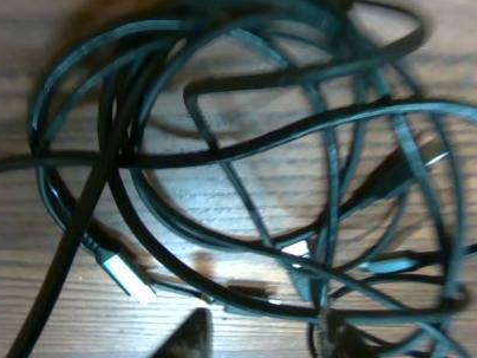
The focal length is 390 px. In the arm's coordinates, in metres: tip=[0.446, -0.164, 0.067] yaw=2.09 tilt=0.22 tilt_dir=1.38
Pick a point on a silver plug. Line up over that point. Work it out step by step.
Silver plug: at (124, 274)
Spot straight below the gripper: (239, 176)
Error right in the picture ≈ -0.052 m
Error up in the picture ≈ -0.043 m
Picture right, in the arm's axes = (cos(yaw), sin(yaw)) = (cos(2.09), sin(2.09)) = (-0.496, 0.868)
Picture up, in the arm's axes = (-sin(yaw), cos(yaw)) = (-0.868, -0.496)
Move = error right × picture right + error up × picture up = -0.052 × (-0.496, 0.868) + (-0.043) × (-0.868, -0.496) = (0.063, -0.024) m
New position = tip + move = (0.446, -0.164) + (0.063, -0.024) = (0.509, -0.188) m
Length of the move = √(0.063² + (-0.024)²) = 0.067 m
Lined up already (within 0.02 m)? 0.067 ≥ 0.02, so no
